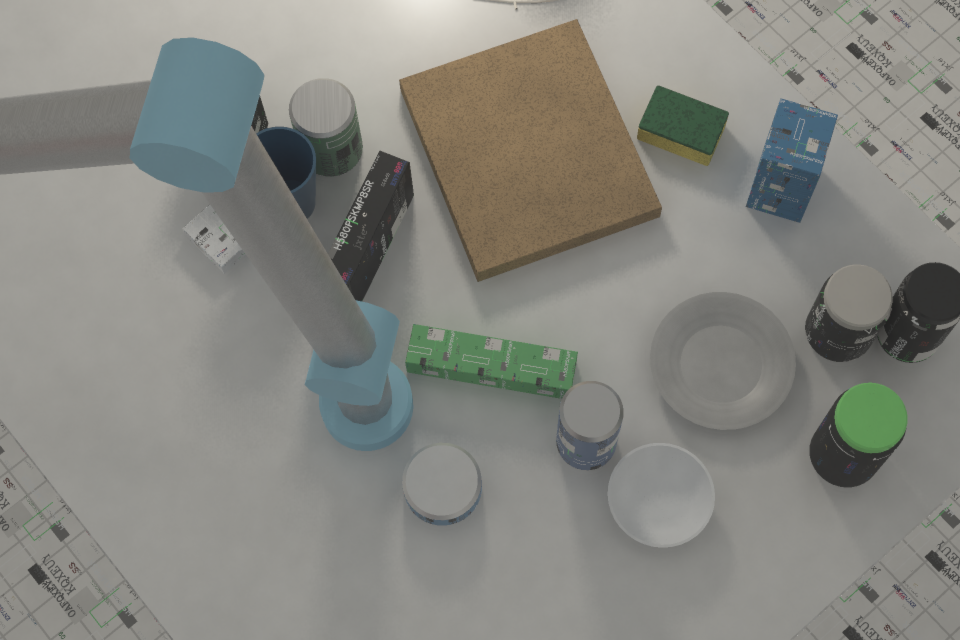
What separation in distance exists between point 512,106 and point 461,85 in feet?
0.21

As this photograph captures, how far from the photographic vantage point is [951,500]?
8.267ft

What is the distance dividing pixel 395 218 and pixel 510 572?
1.369 feet

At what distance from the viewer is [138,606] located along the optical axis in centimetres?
248.4

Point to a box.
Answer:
(791,160)

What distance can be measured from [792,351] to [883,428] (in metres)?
0.19

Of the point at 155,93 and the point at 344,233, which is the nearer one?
the point at 155,93

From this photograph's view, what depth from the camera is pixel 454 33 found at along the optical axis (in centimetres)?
198.0

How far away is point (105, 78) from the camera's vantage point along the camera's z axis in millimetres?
1967

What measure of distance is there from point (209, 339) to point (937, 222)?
1.34 m

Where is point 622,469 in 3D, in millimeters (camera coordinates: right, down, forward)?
(153, 161, 1776)

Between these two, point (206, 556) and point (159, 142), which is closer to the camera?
point (159, 142)

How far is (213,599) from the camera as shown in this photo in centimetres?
175.6

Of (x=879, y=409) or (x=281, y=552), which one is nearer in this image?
(x=879, y=409)

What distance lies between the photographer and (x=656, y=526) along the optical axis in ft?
5.81

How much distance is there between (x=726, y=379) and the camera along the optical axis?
5.988 feet

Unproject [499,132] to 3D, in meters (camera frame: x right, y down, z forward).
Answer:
(0.022, -0.216, 1.903)

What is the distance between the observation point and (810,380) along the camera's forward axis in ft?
6.00
